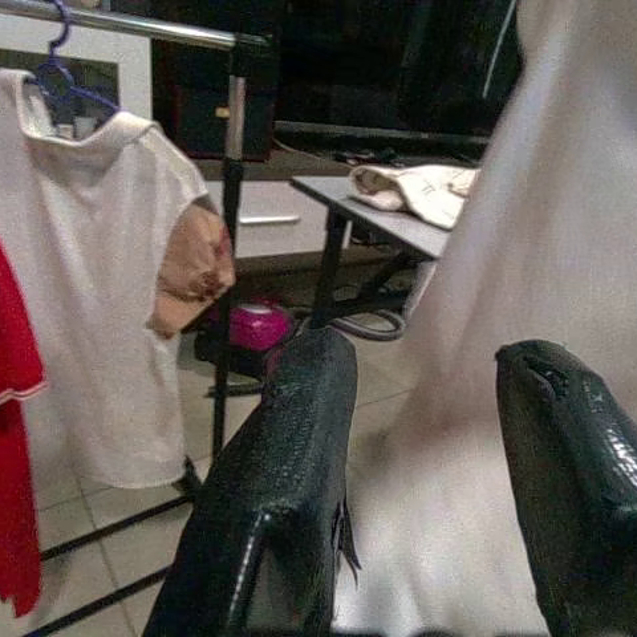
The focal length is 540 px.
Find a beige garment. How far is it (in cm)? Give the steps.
Location: (197, 271)
Edges: (179, 331), (216, 215)
Size in pixels = √((216 - 179)² + (331 - 215)²) = 122 px
Real size ≈ 15.3 cm
Depth = focal length · real size / size in pixels = 540 · 15.3 / 122 = 67.7 cm
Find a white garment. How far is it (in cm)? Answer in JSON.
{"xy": [81, 212], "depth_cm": 64.0}
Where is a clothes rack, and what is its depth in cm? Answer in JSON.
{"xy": [243, 45], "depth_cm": 69.0}
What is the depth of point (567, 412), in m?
0.073
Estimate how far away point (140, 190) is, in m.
0.618
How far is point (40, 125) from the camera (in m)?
0.591
